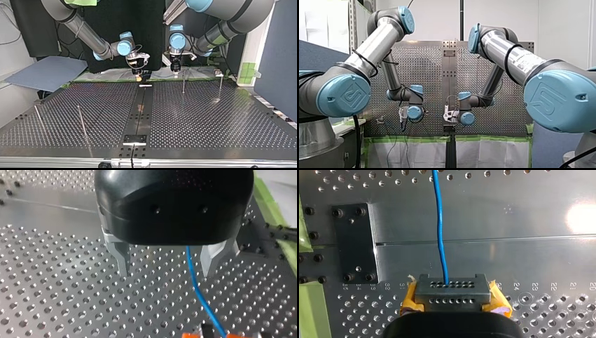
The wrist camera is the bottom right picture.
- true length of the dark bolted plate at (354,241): 9.9 cm
